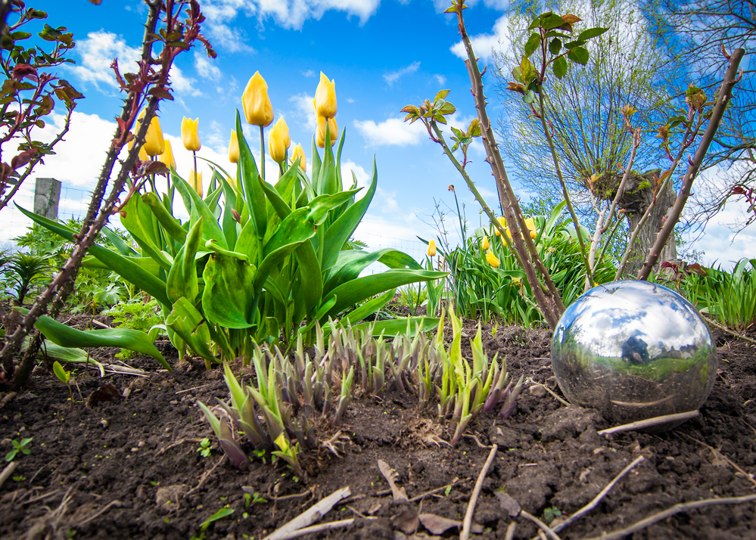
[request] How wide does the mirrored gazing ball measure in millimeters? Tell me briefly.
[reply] It's about 148 mm across.
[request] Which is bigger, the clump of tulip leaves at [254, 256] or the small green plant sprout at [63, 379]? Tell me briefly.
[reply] I'd go with the clump of tulip leaves.
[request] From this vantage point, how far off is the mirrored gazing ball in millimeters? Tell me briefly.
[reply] The mirrored gazing ball sits about 435 mm away.
